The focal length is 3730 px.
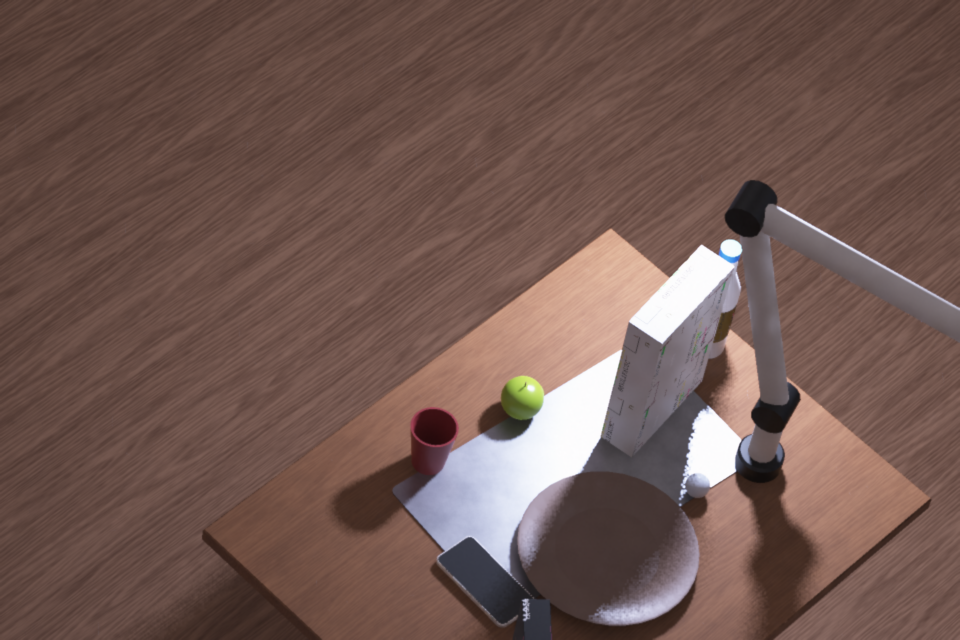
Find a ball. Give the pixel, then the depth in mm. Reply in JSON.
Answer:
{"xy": [697, 485], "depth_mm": 5365}

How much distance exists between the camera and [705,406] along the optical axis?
5.49 m

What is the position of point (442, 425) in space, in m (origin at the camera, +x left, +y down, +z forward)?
(0.054, 0.151, 5.345)

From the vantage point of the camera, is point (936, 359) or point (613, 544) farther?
point (936, 359)

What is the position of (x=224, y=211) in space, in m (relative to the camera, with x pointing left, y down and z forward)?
(0.437, -0.186, 6.377)

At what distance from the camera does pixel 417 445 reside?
17.394ft

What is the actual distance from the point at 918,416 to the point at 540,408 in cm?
109.1

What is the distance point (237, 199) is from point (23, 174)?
14.47 inches

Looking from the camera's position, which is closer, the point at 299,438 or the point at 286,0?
the point at 299,438

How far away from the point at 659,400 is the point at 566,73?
1405 mm

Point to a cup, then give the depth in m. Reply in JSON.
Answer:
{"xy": [432, 439], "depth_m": 5.372}

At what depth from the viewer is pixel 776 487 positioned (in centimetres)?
542.4

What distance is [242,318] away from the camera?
6.25 metres

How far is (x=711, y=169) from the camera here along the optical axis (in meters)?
6.56

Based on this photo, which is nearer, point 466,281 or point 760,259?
point 760,259

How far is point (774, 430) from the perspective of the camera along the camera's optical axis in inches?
209.27

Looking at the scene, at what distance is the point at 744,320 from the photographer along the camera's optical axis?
20.895 feet

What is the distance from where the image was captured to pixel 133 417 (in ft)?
20.01

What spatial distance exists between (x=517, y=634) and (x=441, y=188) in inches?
60.59
